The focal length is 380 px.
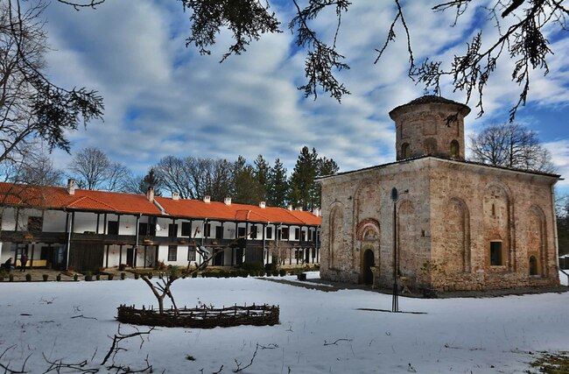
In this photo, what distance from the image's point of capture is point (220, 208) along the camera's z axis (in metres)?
36.2

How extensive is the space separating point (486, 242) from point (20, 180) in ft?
73.4

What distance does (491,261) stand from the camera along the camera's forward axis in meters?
18.9

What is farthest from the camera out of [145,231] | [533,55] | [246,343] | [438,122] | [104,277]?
[145,231]

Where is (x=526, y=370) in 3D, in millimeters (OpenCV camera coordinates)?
(3920, 2963, 6160)

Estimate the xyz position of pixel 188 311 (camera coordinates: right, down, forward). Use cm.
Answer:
(-254, 329, 1006)

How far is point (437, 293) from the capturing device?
52.6ft

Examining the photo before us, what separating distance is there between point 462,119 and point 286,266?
21258 mm

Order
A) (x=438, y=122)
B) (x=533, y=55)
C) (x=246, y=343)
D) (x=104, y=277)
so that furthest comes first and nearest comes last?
(x=104, y=277)
(x=438, y=122)
(x=246, y=343)
(x=533, y=55)

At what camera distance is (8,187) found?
26.5m

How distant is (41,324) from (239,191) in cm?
3762

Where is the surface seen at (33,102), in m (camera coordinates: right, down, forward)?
(-2.83, -0.95, 4.29)

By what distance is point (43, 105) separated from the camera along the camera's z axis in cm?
429

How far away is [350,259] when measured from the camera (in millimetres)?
20797

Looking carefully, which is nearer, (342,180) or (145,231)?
(342,180)

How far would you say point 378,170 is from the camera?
1947cm

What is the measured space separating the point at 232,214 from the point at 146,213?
8165 millimetres

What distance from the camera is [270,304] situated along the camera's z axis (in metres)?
13.7

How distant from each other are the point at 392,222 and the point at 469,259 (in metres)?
3.81

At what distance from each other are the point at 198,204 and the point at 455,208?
2380 cm

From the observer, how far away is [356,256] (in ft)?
66.9

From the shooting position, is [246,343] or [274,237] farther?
[274,237]

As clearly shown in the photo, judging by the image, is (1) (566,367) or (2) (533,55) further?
(1) (566,367)
